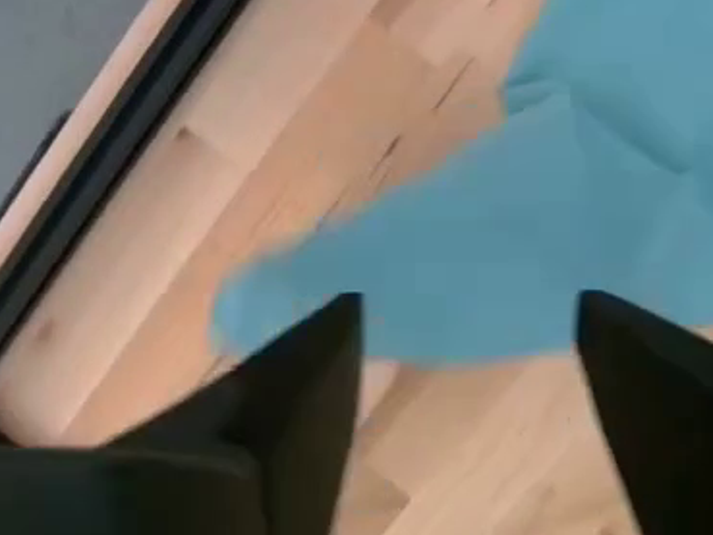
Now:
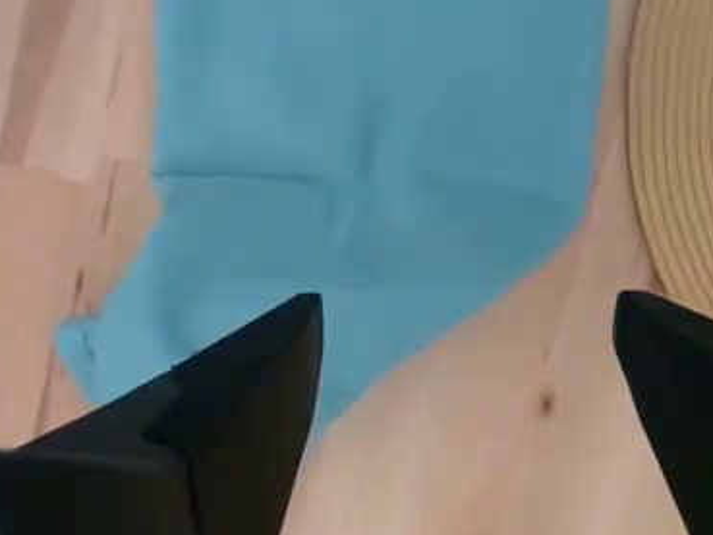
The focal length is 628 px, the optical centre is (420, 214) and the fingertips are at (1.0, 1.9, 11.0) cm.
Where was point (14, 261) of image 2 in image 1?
[345, 106]
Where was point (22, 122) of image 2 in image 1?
out of view
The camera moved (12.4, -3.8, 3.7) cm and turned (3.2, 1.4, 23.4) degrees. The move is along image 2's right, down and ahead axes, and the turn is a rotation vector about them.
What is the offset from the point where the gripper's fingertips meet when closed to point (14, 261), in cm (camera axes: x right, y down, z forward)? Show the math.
Same point in image 1: (345, 106)
Lens distortion: small
Without the rotation = (345, 106) rotated by (-3.2, -1.4, -23.4) degrees = (301, 182)
Shift in x = 301 - 14 = 287 px
Pixels from centre = 301 - 420 = -119 px
Depth = (focal length · move right - pixels from centre · move ahead) / shift = (628 · 12.4 - (-119) · 3.7) / 287 = (7787.2 - (-440.3)) / 287 = 8227.5 / 287 = 28.7 cm
Right of the camera ≈ -18.8 cm
Down from the camera ≈ 2.2 cm
Offset = (right, down, depth) - fingertips = (-18.8, 2.2, 28.7) - (1.0, 1.9, 11.0) = (-19.8, 0.3, 17.7) cm
If I closed now, would that point be between the fingertips? no
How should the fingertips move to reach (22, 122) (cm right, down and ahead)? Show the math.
Same point in image 1: out of view, so can't triangulate
Depth ≈ 27.8 cm
Right of the camera ≈ -17.9 cm
Down from the camera ≈ -4.1 cm
Offset = (right, down, depth) - fingertips = (-17.9, -4.1, 27.8) - (1.0, 1.9, 11.0) = (-18.9, -6.0, 16.8) cm
If I closed now, would that point be between the fingertips? no
